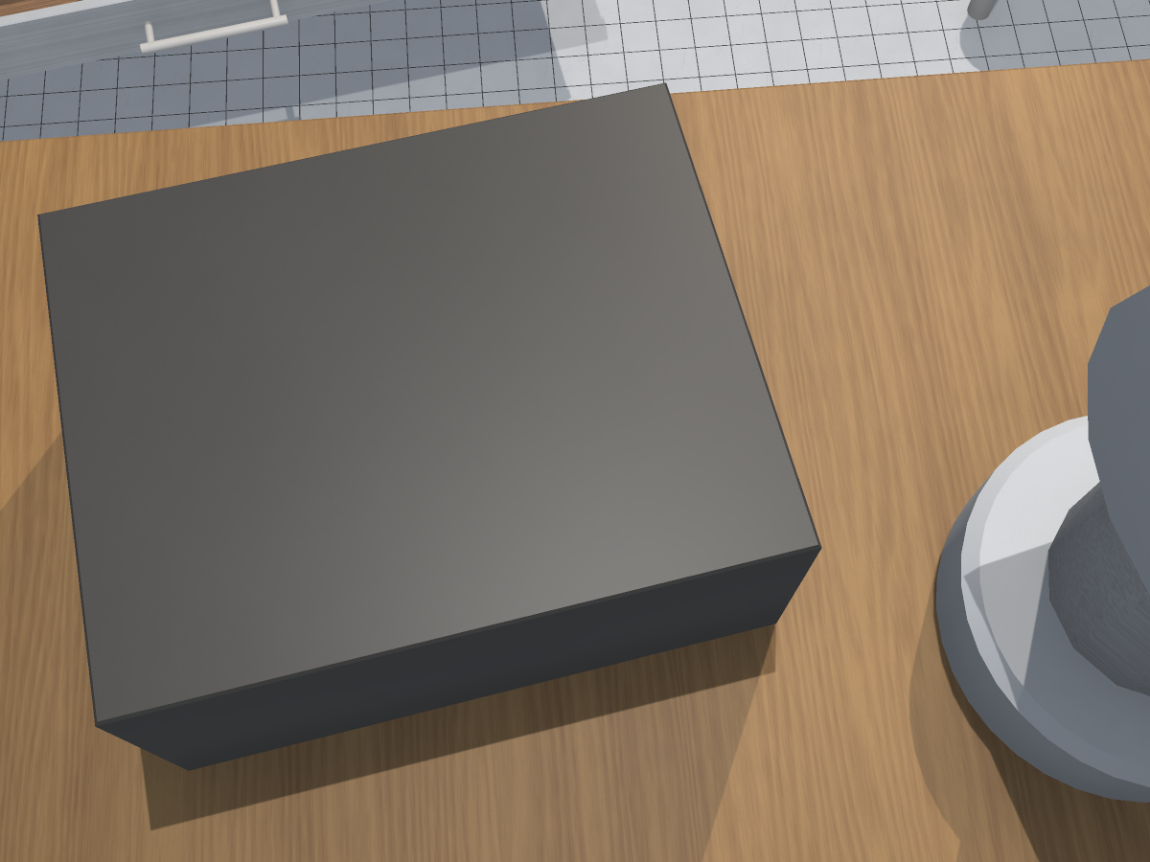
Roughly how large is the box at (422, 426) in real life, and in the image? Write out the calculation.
Real size ≈ 17.4 cm
Edge pixels: (70, 501), (757, 356)
Size in pixels = √((757 − 70)² + (501 − 356)²) = 702 px
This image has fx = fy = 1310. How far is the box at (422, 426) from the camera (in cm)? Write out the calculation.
Depth = focal length × real size ÷ size in pixels = 1310 × 17.4 ÷ 702 = 32.5 cm
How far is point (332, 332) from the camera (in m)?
0.336
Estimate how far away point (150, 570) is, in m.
0.313
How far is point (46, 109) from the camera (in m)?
1.568
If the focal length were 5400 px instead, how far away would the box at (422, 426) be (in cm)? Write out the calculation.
Depth = focal length × real size ÷ size in pixels = 5400 × 17.4 ÷ 702 = 133.8 cm
